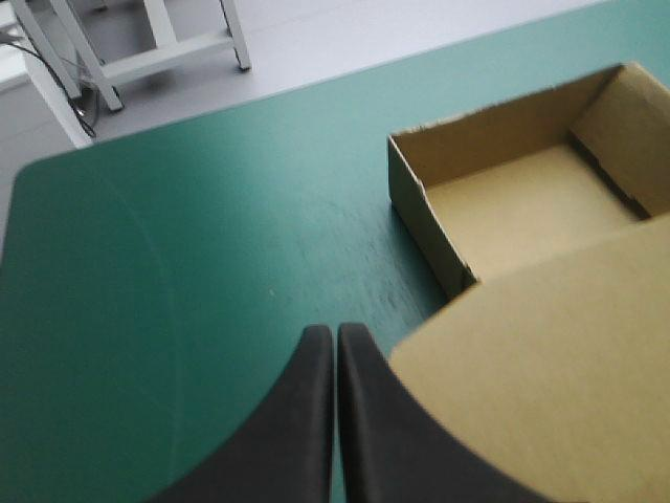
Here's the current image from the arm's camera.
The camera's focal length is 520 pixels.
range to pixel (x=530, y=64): 759 mm
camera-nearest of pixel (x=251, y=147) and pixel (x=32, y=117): pixel (x=251, y=147)
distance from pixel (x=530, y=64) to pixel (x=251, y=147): 421 mm
